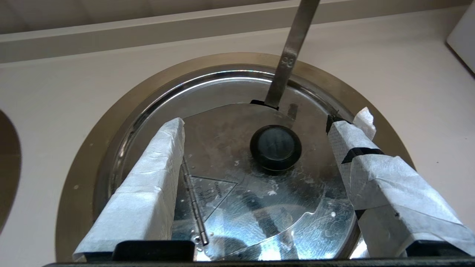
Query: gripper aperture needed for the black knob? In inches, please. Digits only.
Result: 1.6
